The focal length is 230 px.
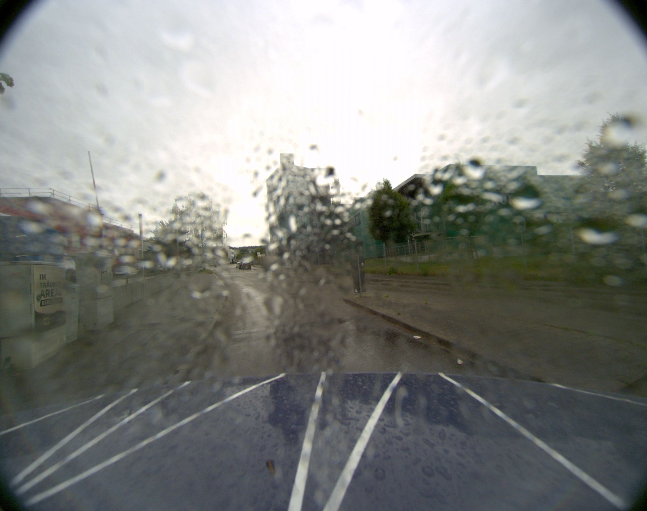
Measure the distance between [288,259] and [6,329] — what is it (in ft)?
113

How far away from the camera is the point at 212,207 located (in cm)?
3908

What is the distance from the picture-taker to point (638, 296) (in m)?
7.04

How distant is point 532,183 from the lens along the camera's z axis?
735 inches

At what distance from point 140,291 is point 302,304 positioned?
5.89 m

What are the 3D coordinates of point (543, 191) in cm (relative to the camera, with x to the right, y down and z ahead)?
(1818, -556, 1889)

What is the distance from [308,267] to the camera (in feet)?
91.8

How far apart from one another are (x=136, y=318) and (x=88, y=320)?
187 centimetres

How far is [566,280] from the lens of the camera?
9465 millimetres

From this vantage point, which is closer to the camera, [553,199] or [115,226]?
[553,199]

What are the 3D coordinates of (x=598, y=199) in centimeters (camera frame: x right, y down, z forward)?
(1324, -280, 1099)

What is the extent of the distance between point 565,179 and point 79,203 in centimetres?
5330

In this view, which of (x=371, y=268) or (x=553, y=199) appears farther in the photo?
(x=553, y=199)

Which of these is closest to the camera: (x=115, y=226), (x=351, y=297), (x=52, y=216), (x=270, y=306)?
(x=270, y=306)

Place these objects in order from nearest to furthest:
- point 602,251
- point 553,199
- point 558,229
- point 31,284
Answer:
point 31,284 < point 602,251 < point 558,229 < point 553,199

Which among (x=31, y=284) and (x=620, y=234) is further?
(x=620, y=234)

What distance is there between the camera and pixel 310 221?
50.2m

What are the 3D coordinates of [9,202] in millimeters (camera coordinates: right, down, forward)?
(-34601, -6030, 24901)

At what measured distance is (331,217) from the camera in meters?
27.6

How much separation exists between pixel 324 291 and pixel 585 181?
45.5 ft

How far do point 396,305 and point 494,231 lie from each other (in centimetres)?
1590

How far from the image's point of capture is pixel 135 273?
8362mm

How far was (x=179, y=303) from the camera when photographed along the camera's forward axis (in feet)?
27.6
